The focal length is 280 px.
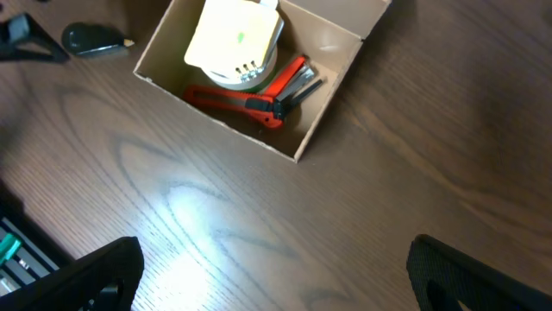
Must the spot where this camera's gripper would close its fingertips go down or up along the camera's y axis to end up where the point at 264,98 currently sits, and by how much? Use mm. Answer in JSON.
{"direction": "up", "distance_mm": 102}

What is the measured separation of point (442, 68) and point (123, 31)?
436 millimetres

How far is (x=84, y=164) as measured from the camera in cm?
38.9

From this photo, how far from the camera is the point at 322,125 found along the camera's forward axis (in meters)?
0.365

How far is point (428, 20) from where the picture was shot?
14.23 inches

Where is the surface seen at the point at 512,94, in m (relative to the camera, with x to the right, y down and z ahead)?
(0.301, -0.075, 0.348)

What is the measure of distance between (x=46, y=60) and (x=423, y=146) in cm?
45.0

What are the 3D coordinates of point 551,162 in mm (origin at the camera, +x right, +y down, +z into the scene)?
(340, 10, 340)

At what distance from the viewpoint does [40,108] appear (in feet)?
1.308

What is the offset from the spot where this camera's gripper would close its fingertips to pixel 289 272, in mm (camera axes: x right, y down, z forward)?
(21, 116, 263)

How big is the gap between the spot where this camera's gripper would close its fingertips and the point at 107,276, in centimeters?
4.9

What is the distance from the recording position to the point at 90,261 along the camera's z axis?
7.3cm

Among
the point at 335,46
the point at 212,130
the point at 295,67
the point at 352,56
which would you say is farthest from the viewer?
the point at 212,130

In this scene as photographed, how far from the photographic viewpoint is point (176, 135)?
0.380 meters

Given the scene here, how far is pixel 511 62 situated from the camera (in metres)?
0.350

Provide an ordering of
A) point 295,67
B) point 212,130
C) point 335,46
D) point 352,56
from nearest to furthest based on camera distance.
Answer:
point 352,56
point 335,46
point 295,67
point 212,130

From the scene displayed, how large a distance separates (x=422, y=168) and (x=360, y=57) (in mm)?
162

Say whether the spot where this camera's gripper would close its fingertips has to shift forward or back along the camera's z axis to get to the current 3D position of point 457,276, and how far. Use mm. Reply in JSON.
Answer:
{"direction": "back", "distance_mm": 25}

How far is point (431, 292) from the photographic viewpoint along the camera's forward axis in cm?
8.2

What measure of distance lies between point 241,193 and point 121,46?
10.34 inches

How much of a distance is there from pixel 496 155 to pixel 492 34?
15.5cm

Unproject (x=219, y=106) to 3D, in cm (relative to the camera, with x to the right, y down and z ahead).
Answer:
(-7.1, -6.2, 36.7)

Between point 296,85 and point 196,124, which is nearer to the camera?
point 296,85

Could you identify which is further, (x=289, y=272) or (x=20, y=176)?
(x=20, y=176)

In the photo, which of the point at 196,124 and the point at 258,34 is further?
the point at 196,124

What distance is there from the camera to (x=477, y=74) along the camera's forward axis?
353 mm

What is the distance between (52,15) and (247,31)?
33.1cm
